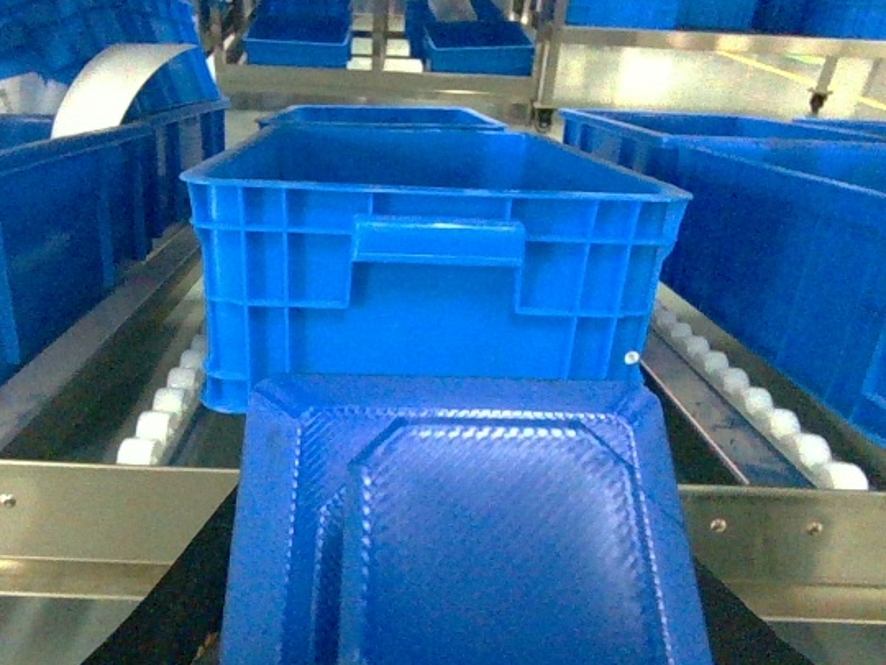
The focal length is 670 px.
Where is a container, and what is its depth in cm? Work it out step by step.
Pixel: (373, 250)
Edges: (205, 273), (673, 234)
Span in the image = √((673 - 205)² + (273 - 234)²) = 470 px
Real span ≈ 29.8 cm
Depth = focal length · real span / span in the image = 670 · 29.8 / 470 = 42.5 cm
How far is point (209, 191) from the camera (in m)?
0.40
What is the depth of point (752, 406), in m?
0.53
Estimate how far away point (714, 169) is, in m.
0.68
